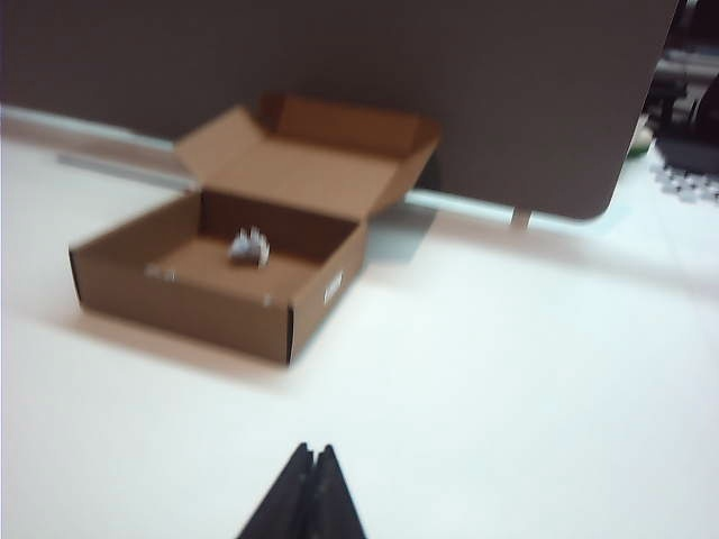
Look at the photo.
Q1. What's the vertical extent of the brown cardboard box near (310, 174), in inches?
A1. 4.6

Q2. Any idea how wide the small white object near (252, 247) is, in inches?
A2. 1.5

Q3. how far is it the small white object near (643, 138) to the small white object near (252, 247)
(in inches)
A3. 35.6

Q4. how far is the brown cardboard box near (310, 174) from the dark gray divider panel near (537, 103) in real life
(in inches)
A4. 11.7

